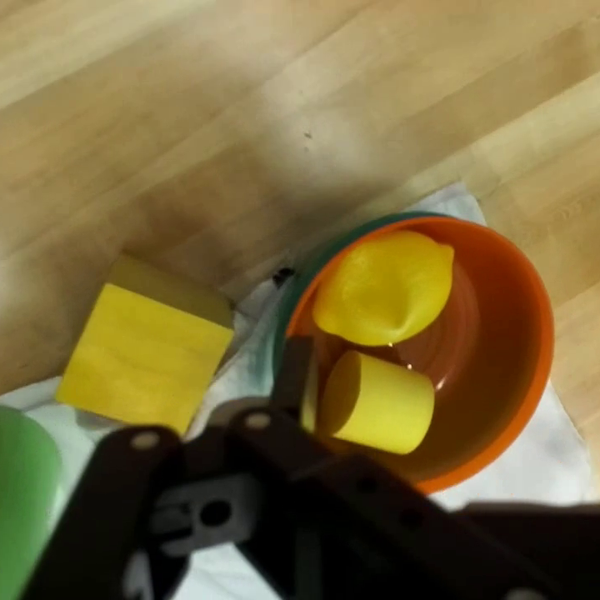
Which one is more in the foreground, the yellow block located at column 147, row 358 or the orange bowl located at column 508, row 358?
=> The yellow block
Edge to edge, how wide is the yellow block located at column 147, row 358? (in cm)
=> 5.0 cm
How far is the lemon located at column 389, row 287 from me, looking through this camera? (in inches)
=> 9.6 in
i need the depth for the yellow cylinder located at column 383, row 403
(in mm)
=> 260 mm
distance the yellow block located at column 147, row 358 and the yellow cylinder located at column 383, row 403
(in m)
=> 0.097 m
